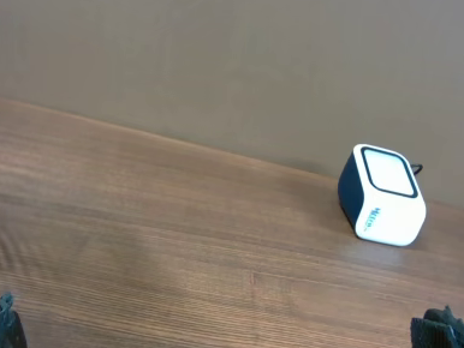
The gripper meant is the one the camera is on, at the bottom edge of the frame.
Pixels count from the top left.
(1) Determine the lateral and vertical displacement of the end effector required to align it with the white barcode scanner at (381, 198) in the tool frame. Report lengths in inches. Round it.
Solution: Move the gripper 8 in right and 6 in down.
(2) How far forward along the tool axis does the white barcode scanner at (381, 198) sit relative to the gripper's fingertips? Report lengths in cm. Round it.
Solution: 36 cm from the fingertips.
